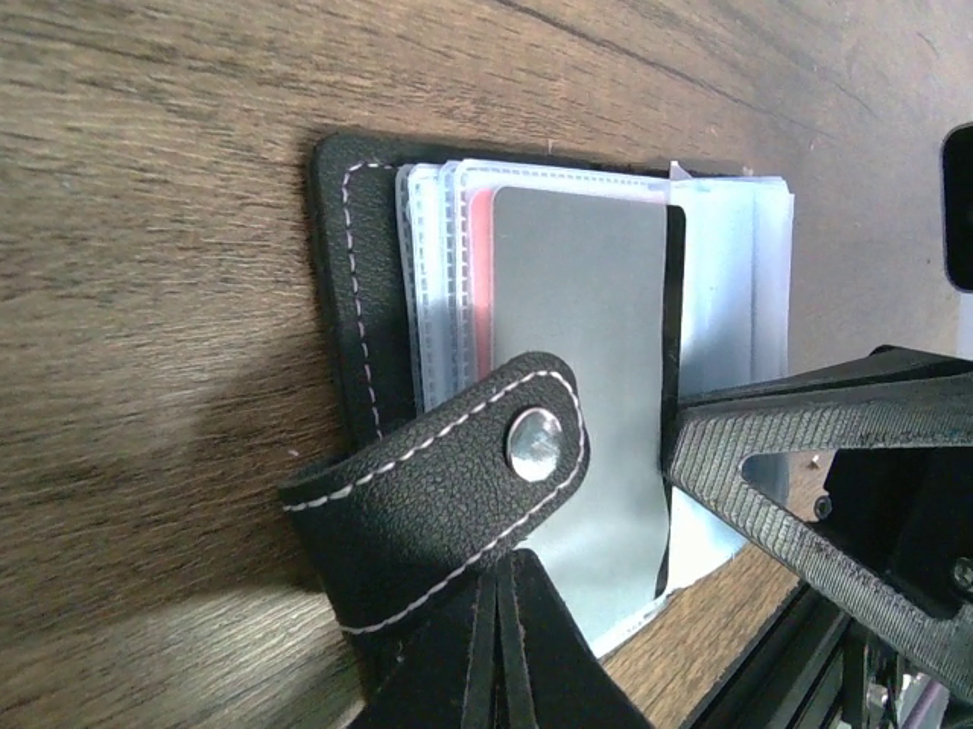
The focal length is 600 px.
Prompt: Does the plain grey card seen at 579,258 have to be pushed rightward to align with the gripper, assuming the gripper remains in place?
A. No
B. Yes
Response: A.

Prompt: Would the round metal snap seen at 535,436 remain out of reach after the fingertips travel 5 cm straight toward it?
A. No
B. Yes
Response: A.

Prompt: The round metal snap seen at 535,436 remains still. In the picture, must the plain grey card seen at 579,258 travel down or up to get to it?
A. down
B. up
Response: A.

